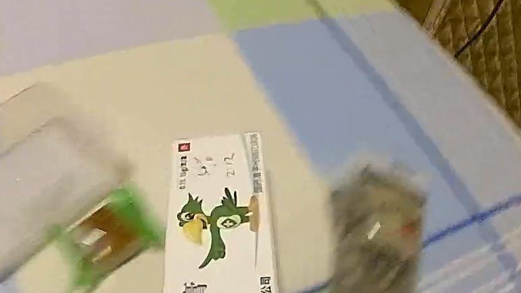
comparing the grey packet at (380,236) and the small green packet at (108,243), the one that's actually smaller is the small green packet.
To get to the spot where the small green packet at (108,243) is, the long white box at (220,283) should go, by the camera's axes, 5 cm left, 1 cm up and 5 cm forward.
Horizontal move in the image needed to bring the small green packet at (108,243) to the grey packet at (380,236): right.
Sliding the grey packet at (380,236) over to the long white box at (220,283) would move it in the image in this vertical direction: down.
